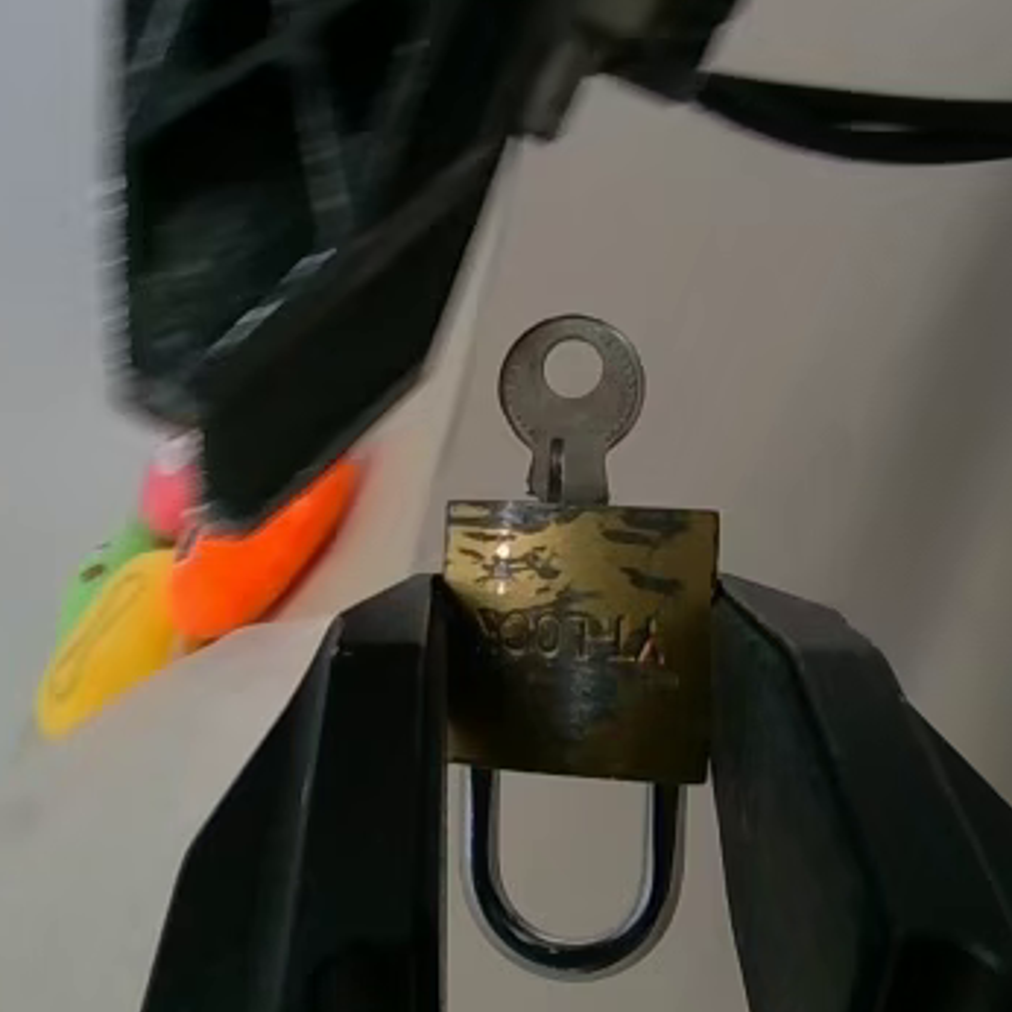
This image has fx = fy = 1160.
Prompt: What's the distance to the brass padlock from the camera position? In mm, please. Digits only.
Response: 94

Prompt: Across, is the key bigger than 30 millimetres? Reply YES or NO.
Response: NO

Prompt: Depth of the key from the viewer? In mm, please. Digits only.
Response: 99

